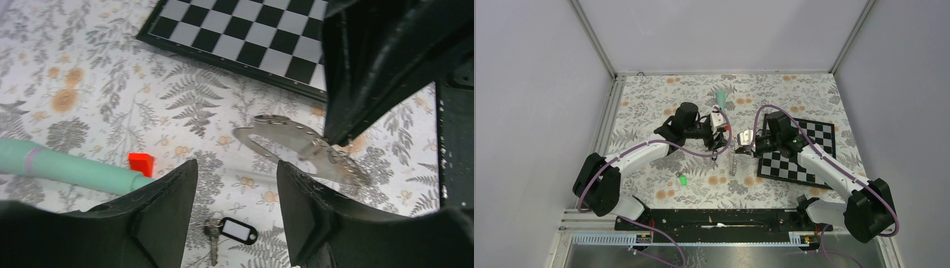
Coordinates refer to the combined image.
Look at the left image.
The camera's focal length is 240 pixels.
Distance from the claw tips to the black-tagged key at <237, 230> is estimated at 6.5 in.
